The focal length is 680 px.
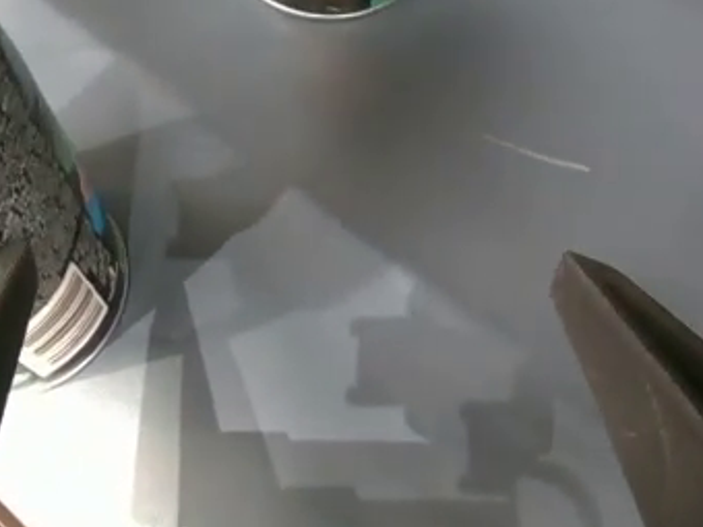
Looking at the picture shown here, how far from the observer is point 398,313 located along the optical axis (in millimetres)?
198

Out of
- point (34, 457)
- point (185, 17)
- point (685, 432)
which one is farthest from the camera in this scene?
point (185, 17)

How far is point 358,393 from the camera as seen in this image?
0.628 ft

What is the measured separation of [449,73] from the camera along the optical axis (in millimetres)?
227

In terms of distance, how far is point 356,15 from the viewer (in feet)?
0.773

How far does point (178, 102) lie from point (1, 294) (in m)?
0.131

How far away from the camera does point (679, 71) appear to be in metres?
0.237

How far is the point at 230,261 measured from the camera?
0.199 m

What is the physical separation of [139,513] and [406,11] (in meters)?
0.181

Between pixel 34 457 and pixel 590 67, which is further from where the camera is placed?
pixel 590 67

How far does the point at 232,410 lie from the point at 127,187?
77 millimetres

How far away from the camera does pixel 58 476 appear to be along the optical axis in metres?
0.177

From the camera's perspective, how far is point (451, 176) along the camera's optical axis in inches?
8.35

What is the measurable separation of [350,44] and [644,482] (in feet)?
0.561

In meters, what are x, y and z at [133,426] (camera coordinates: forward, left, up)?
(0.183, 0.062, -0.046)

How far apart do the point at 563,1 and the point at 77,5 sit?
0.167 meters

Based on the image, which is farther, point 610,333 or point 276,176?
point 276,176

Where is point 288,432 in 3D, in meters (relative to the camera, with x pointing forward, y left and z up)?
(0.187, 0.018, -0.048)

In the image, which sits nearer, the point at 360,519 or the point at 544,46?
the point at 360,519

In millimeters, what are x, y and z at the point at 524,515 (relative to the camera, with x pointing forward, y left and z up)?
(184, -44, -67)

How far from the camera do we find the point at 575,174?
21.6 cm

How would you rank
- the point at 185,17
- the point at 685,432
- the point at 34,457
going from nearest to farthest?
the point at 685,432
the point at 34,457
the point at 185,17

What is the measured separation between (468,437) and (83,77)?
0.165 metres
